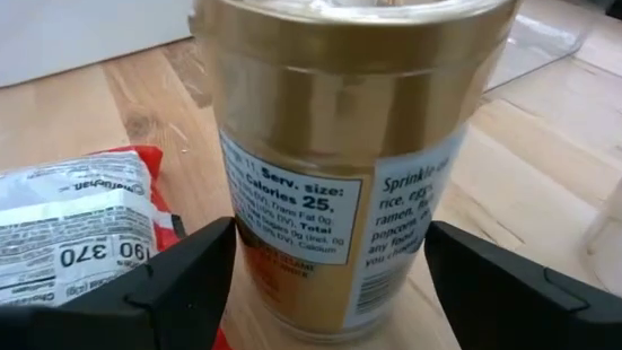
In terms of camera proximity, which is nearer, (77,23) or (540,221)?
(540,221)

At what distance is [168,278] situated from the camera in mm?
67

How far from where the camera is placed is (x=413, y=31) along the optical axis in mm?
51

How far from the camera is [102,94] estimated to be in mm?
232

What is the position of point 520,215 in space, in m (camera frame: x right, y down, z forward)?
(0.095, 0.018, 0.168)

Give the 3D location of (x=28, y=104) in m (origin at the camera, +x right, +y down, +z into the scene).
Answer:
(-0.178, -0.045, 0.222)

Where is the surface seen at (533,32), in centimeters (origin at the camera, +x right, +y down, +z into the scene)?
(18.1, -11.6, 30.2)

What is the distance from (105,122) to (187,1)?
11.7 centimetres

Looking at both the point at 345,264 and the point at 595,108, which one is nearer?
the point at 345,264

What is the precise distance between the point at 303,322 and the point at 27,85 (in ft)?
0.82

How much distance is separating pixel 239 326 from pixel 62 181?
0.271 feet

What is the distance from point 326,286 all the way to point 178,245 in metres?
0.04

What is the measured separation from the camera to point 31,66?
0.23 metres

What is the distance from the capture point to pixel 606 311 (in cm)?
6.0

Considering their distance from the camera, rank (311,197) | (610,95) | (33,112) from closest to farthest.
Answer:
(311,197) < (33,112) < (610,95)

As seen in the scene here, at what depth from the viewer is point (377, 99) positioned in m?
0.06

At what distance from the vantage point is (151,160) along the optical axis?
16.8 centimetres

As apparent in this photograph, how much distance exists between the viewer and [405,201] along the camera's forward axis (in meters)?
0.08

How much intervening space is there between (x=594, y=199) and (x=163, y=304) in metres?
0.20

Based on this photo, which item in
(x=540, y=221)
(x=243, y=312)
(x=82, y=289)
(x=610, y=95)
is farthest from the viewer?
(x=610, y=95)

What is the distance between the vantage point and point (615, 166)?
0.630 ft

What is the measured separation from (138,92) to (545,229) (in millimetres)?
240

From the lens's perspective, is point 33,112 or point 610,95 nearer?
point 33,112
